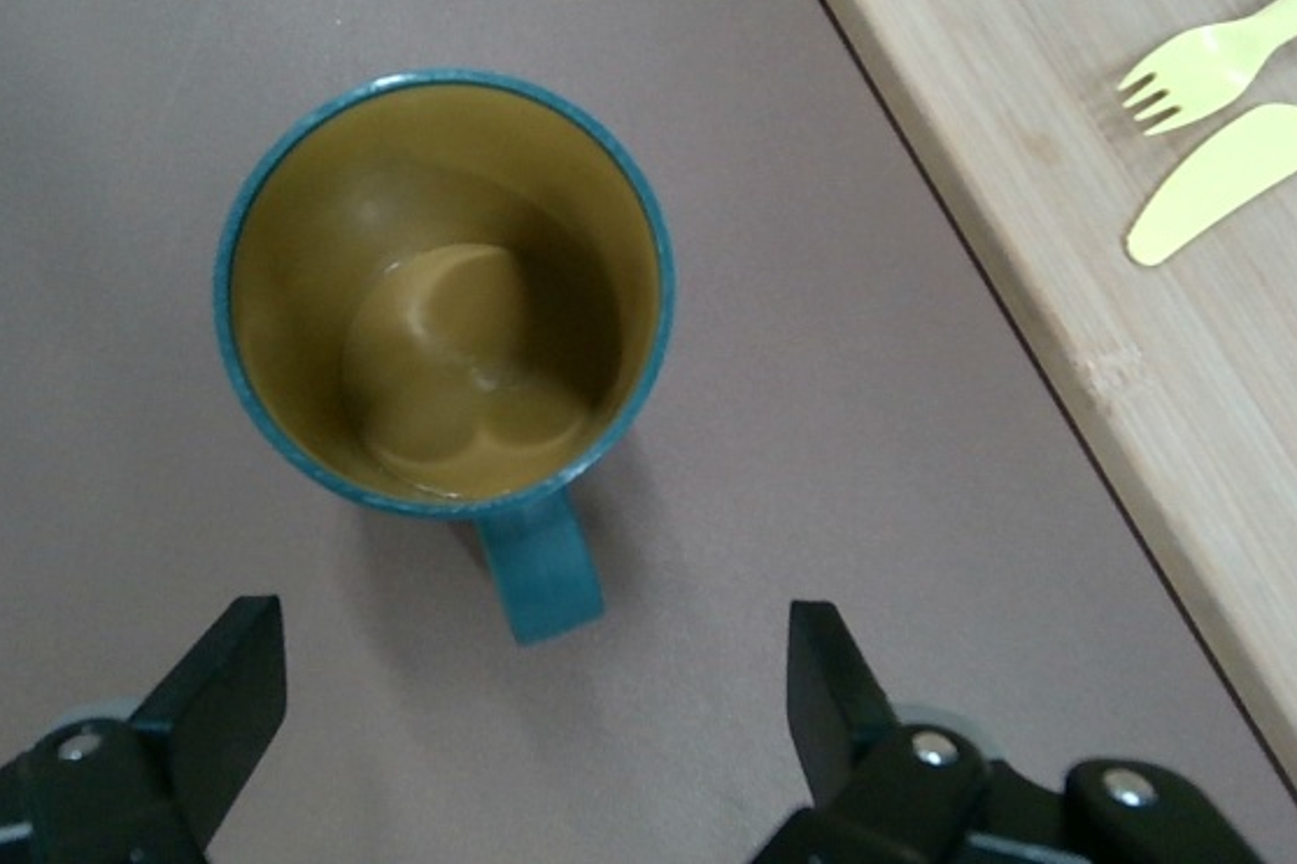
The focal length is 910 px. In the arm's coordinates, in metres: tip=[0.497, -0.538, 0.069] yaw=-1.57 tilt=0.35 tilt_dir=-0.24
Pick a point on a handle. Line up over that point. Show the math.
Handle: at (546, 578)
Spot straight below the gripper: (534, 653)
Error right in the picture ≈ 0.002 m
Error up in the picture ≈ 0.013 m
Picture right, in the arm's axes = (cos(yaw), sin(yaw)) = (cos(-1.57), sin(-1.57)) = (0.001, -1.000)
Picture up, in the arm's axes = (-sin(yaw), cos(yaw)) = (1.000, 0.001)
Move = error right × picture right + error up × picture up = 0.002 × (0.001, -1.000) + 0.013 × (1.000, 0.001) = (0.013, -0.002) m
Goal = tip + move = (0.497, -0.538) + (0.013, -0.002) = (0.510, -0.540) m
Length of the move = √(0.013² + (-0.002)²) = 0.013 m
Lined up before moving (within 0.02 m)? 0.013 < 0.02, so yes
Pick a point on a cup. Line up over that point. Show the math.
Cup: at (448, 252)
Spot straight below the gripper: (534, 653)
Error right in the picture ≈ -0.023 m
Error up in the picture ≈ 0.102 m
Picture right, in the arm's axes = (cos(yaw), sin(yaw)) = (cos(-1.57), sin(-1.57)) = (0.001, -1.000)
Picture up, in the arm's axes = (-sin(yaw), cos(yaw)) = (1.000, 0.001)
Move = error right × picture right + error up × picture up = -0.023 × (0.001, -1.000) + 0.102 × (1.000, 0.001) = (0.102, 0.023) m
Goal = tip + move = (0.497, -0.538) + (0.102, 0.023) = (0.599, -0.515) m
Length of the move = √(0.102² + 0.023²) = 0.105 m
Lined up before moving (within 0.02 m)? 0.105 ≥ 0.02, so no
